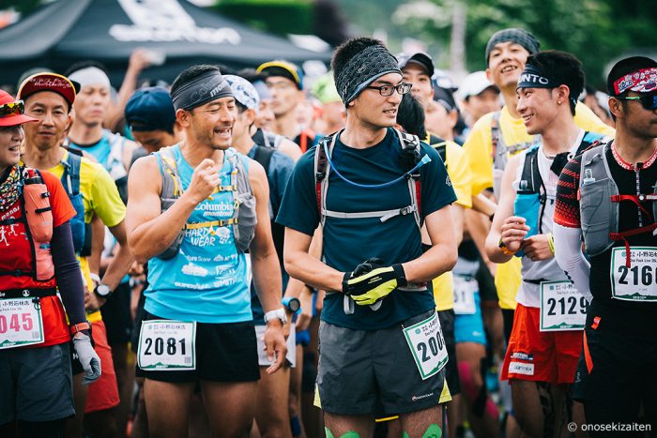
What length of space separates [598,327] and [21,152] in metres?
3.79

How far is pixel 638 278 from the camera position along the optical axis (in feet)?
33.8

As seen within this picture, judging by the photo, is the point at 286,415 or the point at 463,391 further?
the point at 463,391

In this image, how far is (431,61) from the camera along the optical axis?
15.9m

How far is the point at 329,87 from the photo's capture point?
22266mm

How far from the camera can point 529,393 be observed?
513 inches

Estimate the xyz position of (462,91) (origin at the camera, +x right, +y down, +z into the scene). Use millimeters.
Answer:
(1702, -1624, 24984)

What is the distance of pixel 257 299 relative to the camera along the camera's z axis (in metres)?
13.9

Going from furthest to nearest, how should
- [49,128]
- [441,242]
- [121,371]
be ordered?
[121,371], [49,128], [441,242]

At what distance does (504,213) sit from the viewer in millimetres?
12922

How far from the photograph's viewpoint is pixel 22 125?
11.8 meters

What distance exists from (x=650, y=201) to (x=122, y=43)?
20.5 meters

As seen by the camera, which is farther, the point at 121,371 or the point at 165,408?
the point at 121,371

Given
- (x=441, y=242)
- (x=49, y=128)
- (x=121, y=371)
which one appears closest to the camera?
(x=441, y=242)

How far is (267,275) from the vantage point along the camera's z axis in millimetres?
12680

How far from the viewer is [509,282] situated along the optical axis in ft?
46.4

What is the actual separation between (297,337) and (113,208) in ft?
6.60

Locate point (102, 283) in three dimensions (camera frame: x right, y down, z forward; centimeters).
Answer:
(-156, 45, 1361)

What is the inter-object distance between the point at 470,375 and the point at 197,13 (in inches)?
779

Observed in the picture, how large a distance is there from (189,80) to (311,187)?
1649mm

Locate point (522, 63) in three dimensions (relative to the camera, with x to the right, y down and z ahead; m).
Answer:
(1.59, -1.28, 16.16)

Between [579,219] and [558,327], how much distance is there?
1.73 meters

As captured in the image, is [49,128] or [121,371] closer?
[49,128]
